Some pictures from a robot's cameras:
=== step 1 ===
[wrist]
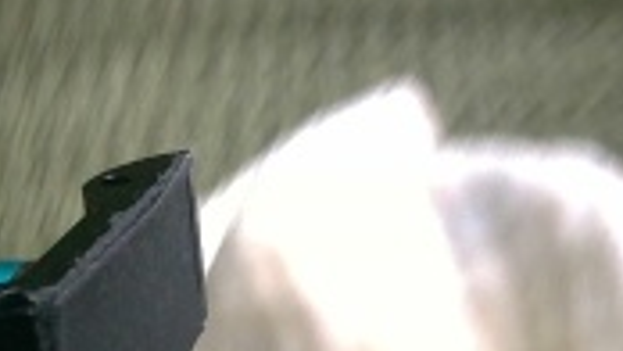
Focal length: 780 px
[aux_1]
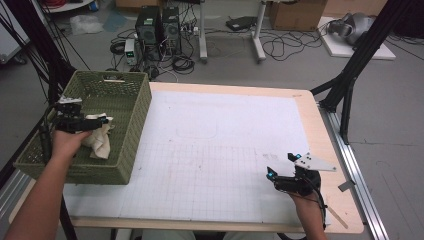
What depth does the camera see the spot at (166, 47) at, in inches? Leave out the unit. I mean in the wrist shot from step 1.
9.2
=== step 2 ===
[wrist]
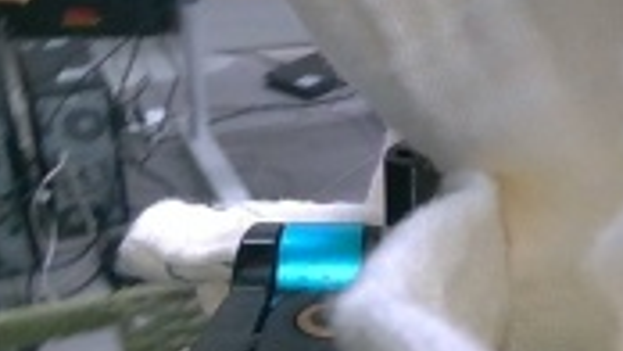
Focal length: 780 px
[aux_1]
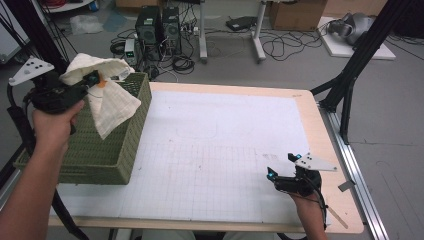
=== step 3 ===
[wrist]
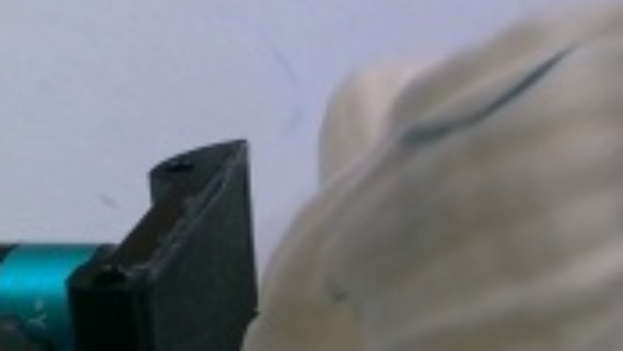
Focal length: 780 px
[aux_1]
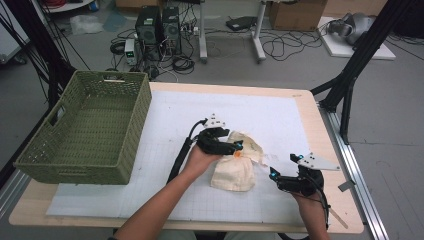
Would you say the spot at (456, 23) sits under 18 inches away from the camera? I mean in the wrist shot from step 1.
Yes
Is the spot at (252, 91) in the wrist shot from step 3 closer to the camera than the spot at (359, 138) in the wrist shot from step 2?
Yes
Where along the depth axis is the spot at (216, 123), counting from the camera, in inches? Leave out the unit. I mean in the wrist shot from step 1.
8.6
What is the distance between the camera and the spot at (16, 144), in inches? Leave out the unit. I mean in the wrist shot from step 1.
8.7
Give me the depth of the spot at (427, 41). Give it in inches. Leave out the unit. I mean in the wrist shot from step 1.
8.9
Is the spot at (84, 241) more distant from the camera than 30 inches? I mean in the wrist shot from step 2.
Yes
